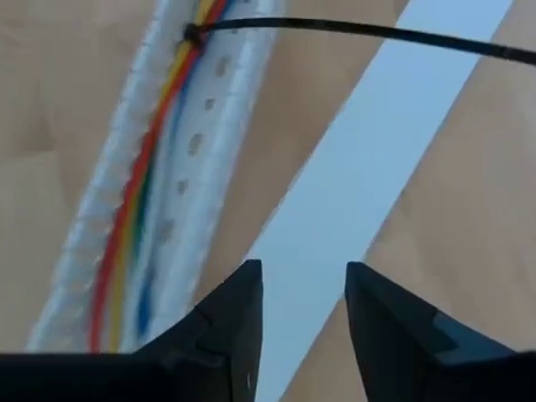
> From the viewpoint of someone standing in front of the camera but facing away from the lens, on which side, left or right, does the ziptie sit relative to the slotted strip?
Right.
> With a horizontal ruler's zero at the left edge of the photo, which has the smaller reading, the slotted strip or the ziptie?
The slotted strip.
